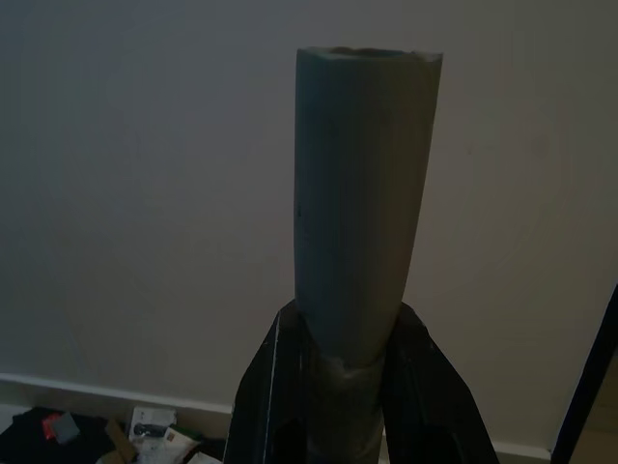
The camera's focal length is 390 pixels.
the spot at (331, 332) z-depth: 3.0 inches
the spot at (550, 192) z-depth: 17.8 inches
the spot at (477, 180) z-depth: 18.1 inches
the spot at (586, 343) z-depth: 20.8 inches
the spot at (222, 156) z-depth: 20.0 inches
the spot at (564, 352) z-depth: 21.3 inches
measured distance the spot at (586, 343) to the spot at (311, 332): 23.7 inches
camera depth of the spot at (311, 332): 3.1 inches
